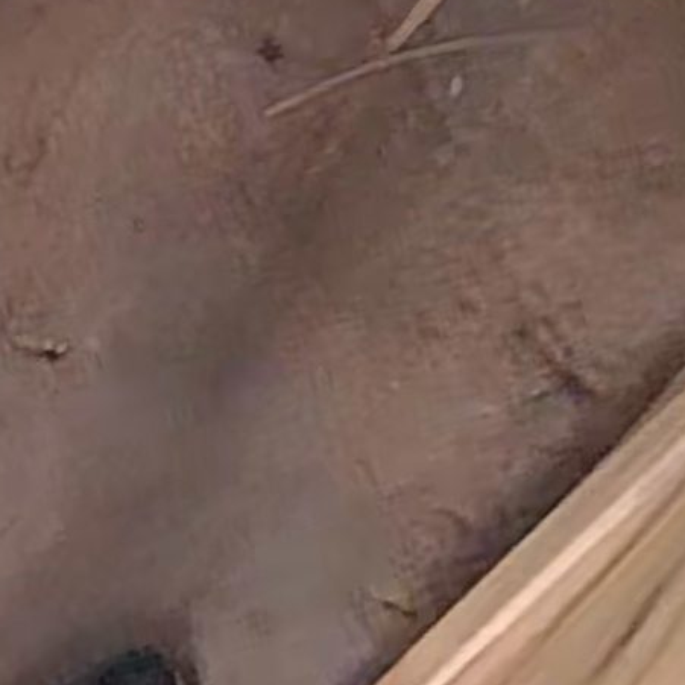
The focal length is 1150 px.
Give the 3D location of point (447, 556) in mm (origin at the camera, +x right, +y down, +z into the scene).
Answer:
(80, 157, 887)

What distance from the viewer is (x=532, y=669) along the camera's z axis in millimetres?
839

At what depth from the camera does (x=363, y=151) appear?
95.5 cm

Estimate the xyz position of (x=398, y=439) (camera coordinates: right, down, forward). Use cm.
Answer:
(4.5, 7.4, 91.7)

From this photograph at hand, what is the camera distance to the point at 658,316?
887 millimetres

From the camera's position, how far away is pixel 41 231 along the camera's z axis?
96.4cm

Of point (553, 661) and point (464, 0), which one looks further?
point (464, 0)

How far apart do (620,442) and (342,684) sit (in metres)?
0.27

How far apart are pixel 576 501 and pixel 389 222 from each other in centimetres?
26.8

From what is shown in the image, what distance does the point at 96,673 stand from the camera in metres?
0.88

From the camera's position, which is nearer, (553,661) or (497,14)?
(553,661)

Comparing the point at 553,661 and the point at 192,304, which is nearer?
the point at 553,661

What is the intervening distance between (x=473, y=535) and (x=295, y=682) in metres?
0.17

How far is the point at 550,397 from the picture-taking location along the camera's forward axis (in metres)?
0.90

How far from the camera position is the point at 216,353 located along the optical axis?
0.94 meters

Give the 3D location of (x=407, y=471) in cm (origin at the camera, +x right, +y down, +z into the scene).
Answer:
(5.2, 9.8, 91.2)

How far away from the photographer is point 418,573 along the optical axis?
2.913ft

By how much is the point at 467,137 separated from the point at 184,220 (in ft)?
0.81

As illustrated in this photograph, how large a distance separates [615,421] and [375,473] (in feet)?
0.62

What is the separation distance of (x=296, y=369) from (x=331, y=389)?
0.03m

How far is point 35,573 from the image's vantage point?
3.094 ft
